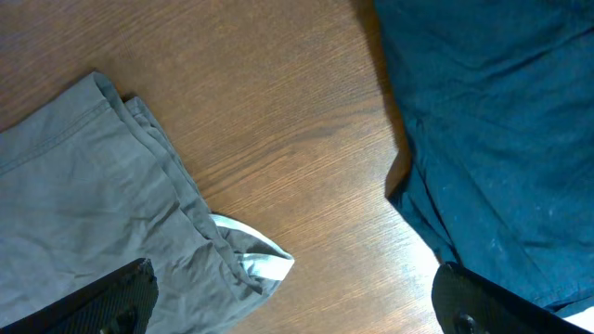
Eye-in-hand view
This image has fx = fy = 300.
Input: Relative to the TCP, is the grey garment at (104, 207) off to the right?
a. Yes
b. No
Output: b.
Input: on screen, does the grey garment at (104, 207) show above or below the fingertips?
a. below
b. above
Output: b.
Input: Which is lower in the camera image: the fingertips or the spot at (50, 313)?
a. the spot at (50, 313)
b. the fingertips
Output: a.
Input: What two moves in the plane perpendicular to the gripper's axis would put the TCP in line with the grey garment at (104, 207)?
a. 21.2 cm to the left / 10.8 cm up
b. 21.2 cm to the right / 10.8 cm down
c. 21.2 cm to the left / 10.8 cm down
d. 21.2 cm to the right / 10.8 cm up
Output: c.
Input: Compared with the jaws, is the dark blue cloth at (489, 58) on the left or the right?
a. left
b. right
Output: b.
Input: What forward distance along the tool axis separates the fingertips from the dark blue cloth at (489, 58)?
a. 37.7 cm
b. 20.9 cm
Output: b.
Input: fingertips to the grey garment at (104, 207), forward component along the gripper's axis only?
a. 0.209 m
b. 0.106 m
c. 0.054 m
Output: a.
